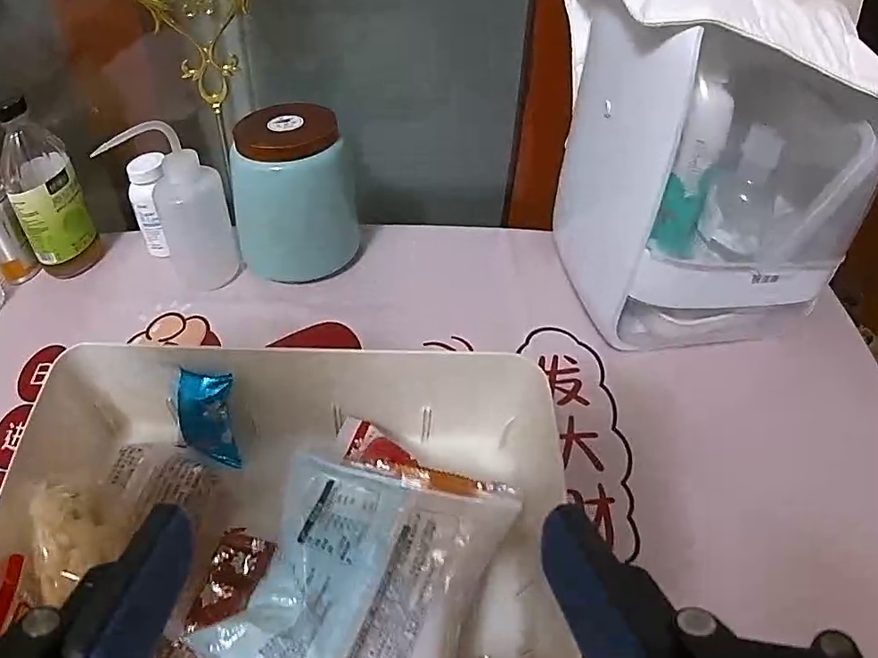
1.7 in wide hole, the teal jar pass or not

No.

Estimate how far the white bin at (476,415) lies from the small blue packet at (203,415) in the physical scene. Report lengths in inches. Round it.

Around 7 in.

